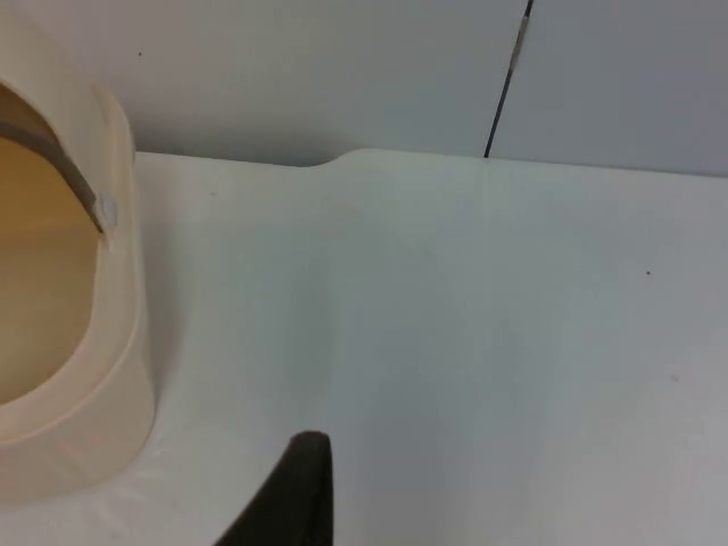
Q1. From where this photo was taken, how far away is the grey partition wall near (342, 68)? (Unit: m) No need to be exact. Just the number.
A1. 0.54

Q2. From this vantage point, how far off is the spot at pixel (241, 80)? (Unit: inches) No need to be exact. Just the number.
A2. 22

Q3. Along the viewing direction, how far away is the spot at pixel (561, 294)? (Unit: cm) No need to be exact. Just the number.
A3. 54

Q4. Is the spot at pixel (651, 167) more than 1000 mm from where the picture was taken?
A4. no

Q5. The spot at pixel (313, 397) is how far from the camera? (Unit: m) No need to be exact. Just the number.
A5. 0.49

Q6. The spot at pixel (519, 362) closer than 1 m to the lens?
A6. yes

